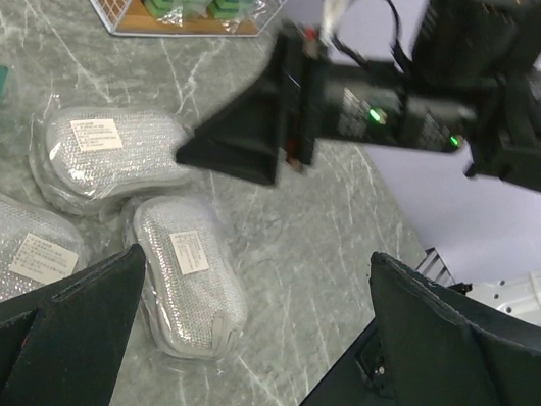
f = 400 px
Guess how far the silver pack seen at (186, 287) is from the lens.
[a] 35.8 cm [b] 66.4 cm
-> a
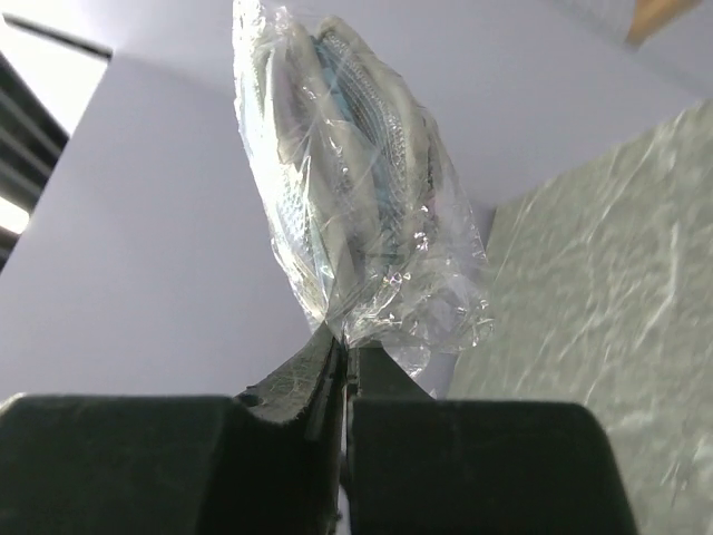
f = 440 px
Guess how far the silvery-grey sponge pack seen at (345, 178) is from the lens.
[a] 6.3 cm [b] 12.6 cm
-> b
